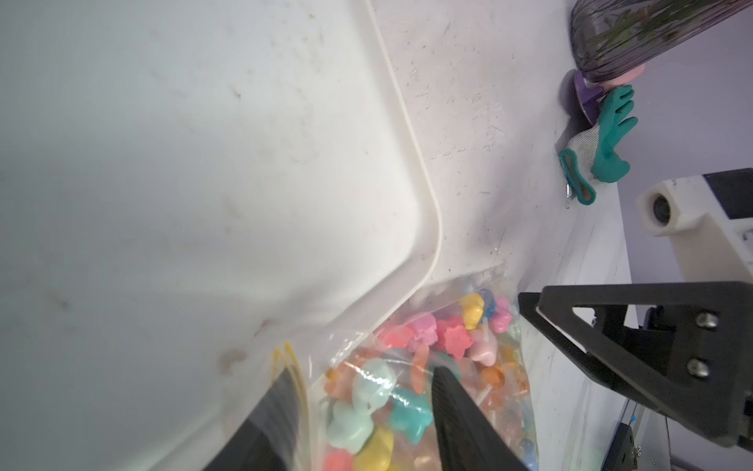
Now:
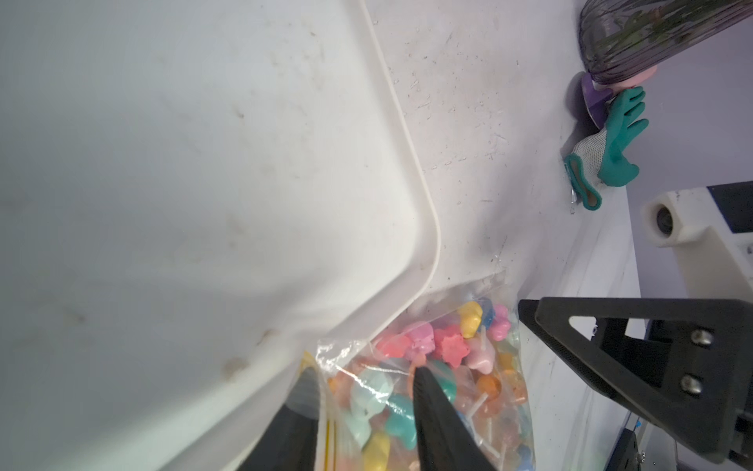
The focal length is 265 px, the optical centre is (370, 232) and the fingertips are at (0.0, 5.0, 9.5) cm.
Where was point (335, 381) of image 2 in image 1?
[336, 373]
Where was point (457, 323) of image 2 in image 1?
[459, 314]
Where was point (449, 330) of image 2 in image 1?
[451, 321]
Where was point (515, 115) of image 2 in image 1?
[511, 109]
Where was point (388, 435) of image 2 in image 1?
[391, 429]
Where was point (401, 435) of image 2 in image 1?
[406, 428]
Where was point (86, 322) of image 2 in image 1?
[70, 310]
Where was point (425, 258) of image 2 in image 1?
[426, 248]
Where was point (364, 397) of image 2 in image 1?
[367, 389]
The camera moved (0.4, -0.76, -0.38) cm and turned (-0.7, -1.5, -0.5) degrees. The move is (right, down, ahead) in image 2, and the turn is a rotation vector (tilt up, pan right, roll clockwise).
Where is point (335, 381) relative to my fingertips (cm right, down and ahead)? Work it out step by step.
In image 1: (336, 373)
Lens distortion: small
With the camera's turn undone = (336, 373) rotated by (0.7, 1.5, 0.5) degrees = (342, 368)
Shift in y = 368 - 381 = -13 px
Pixels from centre = 368 - 232 = 136 px
Depth = (focal length × move down - pixels from centre × move ahead) / shift = (265 × (-0.76) - 136 × (-0.38)) / (-13) = (-201.4 - (-51.68)) / (-13) = -149.72 / (-13) = 11.5 cm
Right of the camera ≈ -1.5 cm
Down from the camera ≈ 6.1 cm
Offset = (right, down, depth) - fingertips = (-1.5, 6.1, 11.5) - (0.0, 5.0, 9.5) = (-1.5, 1.1, 2.0) cm
Between the fingers? no
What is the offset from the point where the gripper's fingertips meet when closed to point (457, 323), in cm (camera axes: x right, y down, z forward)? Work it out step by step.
In image 1: (459, 314)
Lens distortion: small
With the camera's turn undone = (459, 314) rotated by (0.7, 1.5, 0.5) degrees = (466, 312)
Shift in y = 312 - 323 = -11 px
Pixels from centre = 312 - 232 = 80 px
Depth = (focal length × move down - pixels from centre × move ahead) / shift = (265 × (-0.76) - 80 × (-0.38)) / (-11) = (-201.4 - (-30.4)) / (-11) = -171 / (-11) = 15.5 cm
Right of the camera ≈ 5.1 cm
Down from the camera ≈ 5.0 cm
Offset = (right, down, depth) - fingertips = (5.1, 5.0, 15.5) - (0.0, 5.0, 9.5) = (5.1, 0.0, 6.0) cm
Between the fingers? no
